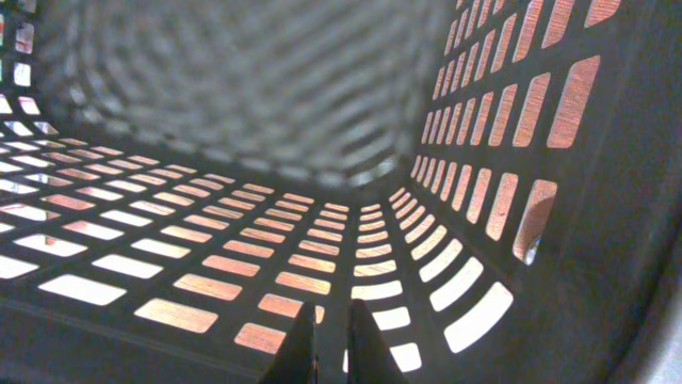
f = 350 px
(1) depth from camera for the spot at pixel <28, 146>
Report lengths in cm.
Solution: Close to 27cm.
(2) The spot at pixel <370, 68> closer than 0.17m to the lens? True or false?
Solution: false
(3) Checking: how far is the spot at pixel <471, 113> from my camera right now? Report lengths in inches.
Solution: It's roughly 8in from the lens.
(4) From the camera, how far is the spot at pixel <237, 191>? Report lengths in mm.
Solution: Approximately 290mm.
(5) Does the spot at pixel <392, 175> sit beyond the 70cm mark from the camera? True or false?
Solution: false
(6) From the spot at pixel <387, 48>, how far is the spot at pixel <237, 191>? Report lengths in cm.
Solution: roughly 18cm
